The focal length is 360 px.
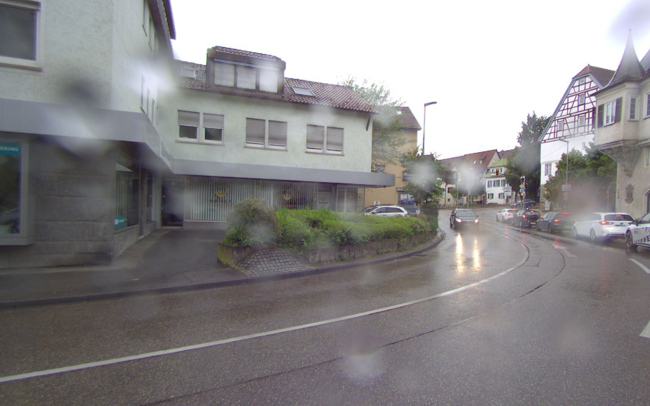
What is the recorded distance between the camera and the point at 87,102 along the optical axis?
881 cm

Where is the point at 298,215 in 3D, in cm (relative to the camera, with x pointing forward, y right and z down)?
(1295, -94, 43)

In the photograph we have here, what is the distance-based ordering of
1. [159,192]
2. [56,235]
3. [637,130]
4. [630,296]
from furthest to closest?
[637,130] > [159,192] > [56,235] > [630,296]

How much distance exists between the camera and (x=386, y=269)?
43.2ft

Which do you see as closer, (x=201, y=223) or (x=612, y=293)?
(x=612, y=293)

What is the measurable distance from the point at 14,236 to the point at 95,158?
2.29 m

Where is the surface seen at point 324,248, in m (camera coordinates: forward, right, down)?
(10.65, -0.02, 1.31)

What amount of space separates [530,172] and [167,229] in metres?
72.4

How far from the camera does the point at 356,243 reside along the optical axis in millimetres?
11627

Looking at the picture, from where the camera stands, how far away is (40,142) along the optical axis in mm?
8419

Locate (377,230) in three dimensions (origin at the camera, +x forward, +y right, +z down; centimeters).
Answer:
(1266, 188, 94)

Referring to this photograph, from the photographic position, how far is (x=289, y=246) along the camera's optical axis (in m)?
10.1

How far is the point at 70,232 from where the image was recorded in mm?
8656

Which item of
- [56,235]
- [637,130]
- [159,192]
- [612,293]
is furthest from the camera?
[637,130]

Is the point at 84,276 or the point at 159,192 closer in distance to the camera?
the point at 84,276

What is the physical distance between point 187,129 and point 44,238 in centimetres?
1422

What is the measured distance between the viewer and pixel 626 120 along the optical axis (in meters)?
21.9

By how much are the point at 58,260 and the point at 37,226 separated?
2.82 ft

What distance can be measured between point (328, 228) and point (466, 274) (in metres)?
4.31

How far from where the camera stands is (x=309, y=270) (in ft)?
31.5

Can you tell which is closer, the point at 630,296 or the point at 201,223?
the point at 630,296

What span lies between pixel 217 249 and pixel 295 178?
33.3ft

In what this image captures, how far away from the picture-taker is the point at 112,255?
30.4 feet
